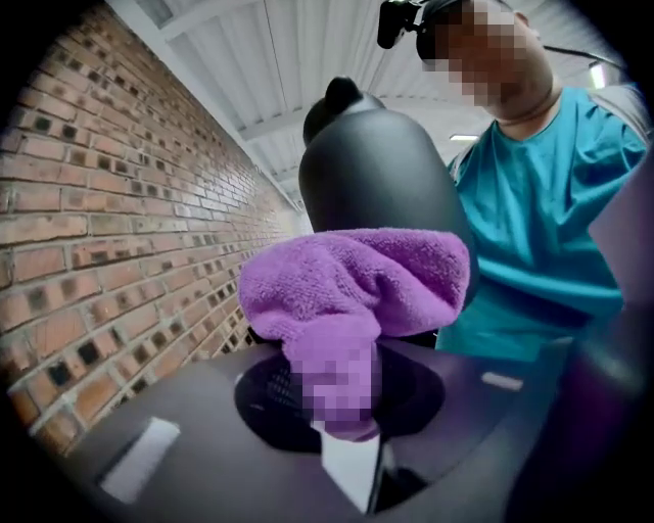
ok so the surface at <228, 170> and the surface at <305, 302>, which one is further away from the camera in this shot
The surface at <228, 170>
Tell me the distance between the camera and the surface at <251, 172>. No need to be exact.
147 centimetres
Is the surface at <204, 207> more than 30 centimetres from where the picture was taken? (yes/no)
Yes
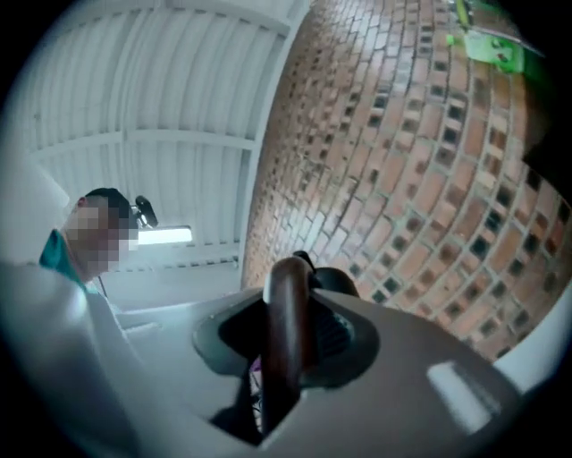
ok so the surface at <364, 228> and the surface at <211, 207>, which one is further away from the camera in this shot
The surface at <211, 207>
Tell me the distance between the camera and the surface at <222, 272>. No need to be exact.
215 centimetres
Is the surface at <217, 236> more than 270 centimetres from where the picture was taken? (yes/no)
No
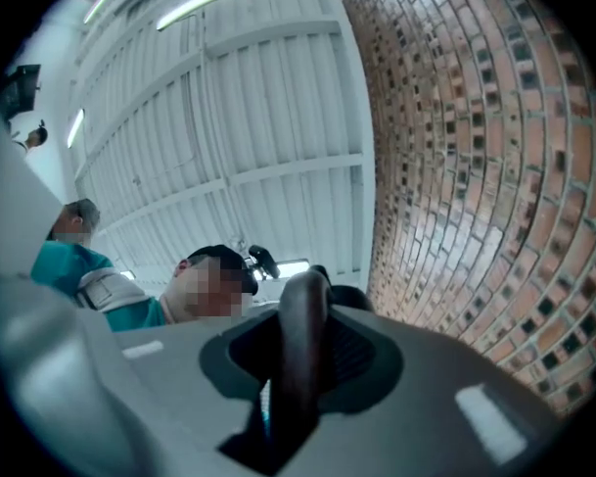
ok so the surface at <385, 183> and the surface at <375, 256>, which one is further away from the camera in this shot
The surface at <375, 256>
Tell me the distance between the camera and the surface at <357, 153>. No need to be exact.
130 centimetres
Is the surface at <381, 244> more than 60 centimetres from where the picture was taken? (yes/no)
Yes
